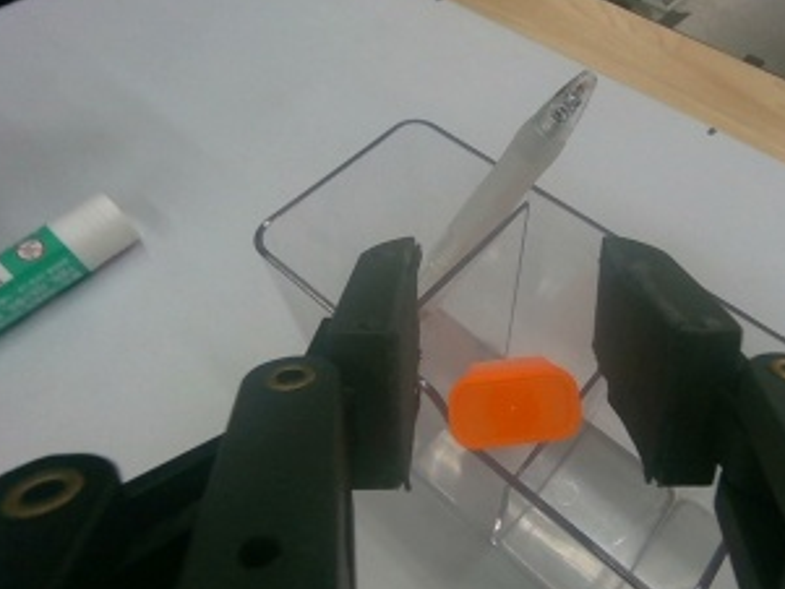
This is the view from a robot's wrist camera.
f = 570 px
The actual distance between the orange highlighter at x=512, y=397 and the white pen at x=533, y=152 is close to 6 cm.
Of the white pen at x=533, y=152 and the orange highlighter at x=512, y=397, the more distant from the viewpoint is the white pen.
